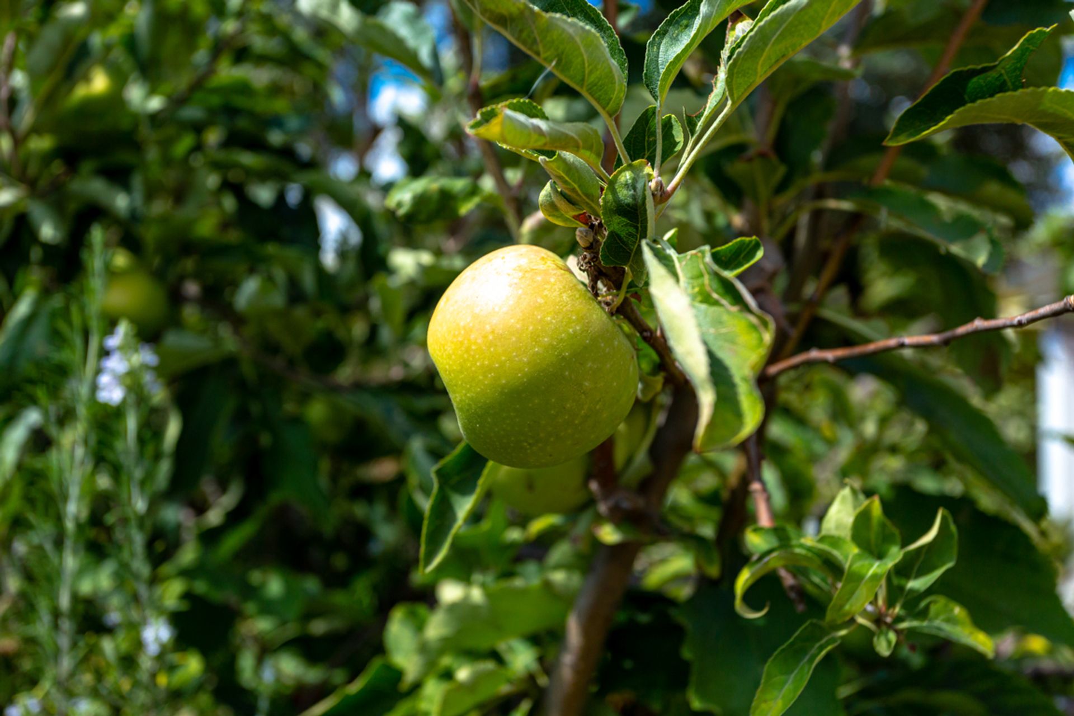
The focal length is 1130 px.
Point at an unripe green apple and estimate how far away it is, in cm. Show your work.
Pixel: (530, 359)
Edge pixels: (474, 263), (585, 452)
Apparent size = sqrt((585 - 474)^2 + (452 - 263)^2) = 219 px
Actual size ≈ 7.5 cm
Depth = focal length * actual size / apparent size = 1130 * 7.5 / 219 = 38.7 cm
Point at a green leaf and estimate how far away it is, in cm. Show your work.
Pixel: (717, 338)
Edge pixels: (683, 254), (743, 437)
Apparent size = sqrt((743 - 683)^2 + (437 - 254)^2) = 193 px
Actual size ≈ 5.5 cm
Depth = focal length * actual size / apparent size = 1130 * 5.5 / 193 = 32.2 cm
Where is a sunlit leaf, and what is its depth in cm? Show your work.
Pixel: (451, 502)
Edge pixels: (423, 571), (471, 448)
Apparent size = sqrt((471 - 423)^2 + (571 - 448)^2) = 132 px
Actual size ≈ 5.4 cm
Depth = focal length * actual size / apparent size = 1130 * 5.4 / 132 = 46.2 cm
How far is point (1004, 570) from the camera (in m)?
0.576
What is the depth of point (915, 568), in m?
0.469
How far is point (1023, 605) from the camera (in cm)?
56.6
